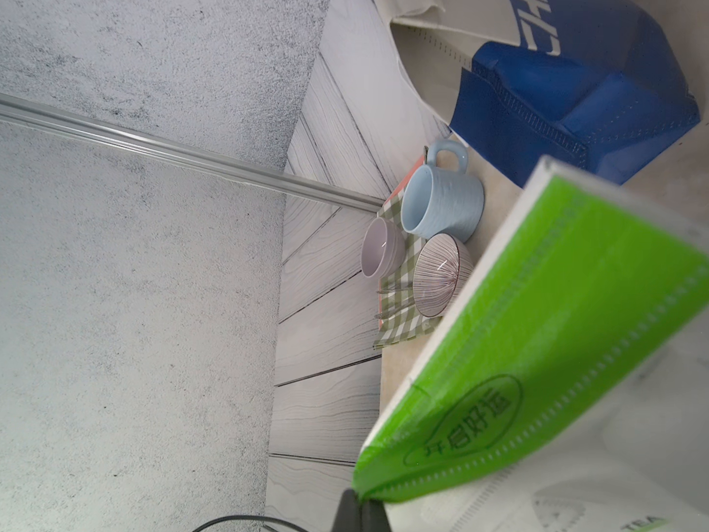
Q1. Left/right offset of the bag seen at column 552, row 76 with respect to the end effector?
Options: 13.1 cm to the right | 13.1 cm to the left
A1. 13.1 cm to the right

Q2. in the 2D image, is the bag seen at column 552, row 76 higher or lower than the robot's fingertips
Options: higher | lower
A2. higher

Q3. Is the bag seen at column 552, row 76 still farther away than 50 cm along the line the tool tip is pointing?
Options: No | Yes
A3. No

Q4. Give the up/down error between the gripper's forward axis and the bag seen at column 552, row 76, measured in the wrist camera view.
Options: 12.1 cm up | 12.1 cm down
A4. 12.1 cm up

